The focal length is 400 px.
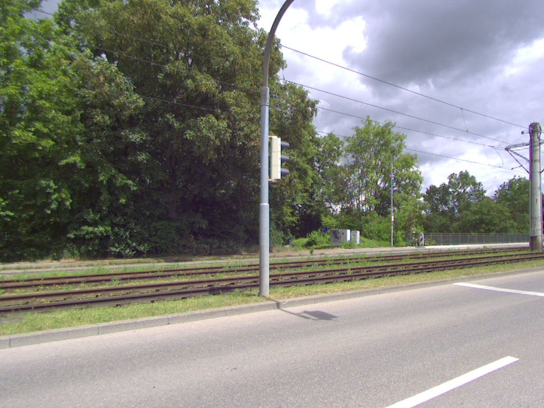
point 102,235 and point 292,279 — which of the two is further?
point 102,235

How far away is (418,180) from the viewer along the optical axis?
42.9 m

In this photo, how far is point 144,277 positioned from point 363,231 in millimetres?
30019

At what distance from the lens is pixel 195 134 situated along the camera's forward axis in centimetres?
1808

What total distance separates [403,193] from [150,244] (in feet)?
87.4

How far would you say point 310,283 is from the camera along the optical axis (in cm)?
915

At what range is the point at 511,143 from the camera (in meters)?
29.9

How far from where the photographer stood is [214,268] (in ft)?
44.3

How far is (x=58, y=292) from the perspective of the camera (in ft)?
28.3

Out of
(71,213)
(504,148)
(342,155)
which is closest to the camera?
(71,213)

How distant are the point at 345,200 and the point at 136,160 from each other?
28339 mm

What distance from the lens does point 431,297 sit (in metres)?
8.19

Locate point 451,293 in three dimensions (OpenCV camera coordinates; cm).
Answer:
(384, 185, 877)

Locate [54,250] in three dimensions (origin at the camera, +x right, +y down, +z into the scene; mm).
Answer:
(-10432, 2120, 18906)

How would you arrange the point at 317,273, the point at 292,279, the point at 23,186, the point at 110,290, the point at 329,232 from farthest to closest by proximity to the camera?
the point at 329,232 → the point at 23,186 → the point at 317,273 → the point at 292,279 → the point at 110,290

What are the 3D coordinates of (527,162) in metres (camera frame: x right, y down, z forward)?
(17.65, -2.73, 28.87)

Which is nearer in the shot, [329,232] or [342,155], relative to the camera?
[329,232]

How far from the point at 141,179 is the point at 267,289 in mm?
16844

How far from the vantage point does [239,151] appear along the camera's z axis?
25323 mm

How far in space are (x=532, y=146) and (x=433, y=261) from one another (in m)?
17.3

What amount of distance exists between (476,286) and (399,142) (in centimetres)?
3498

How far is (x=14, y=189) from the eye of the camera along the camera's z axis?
1821 centimetres
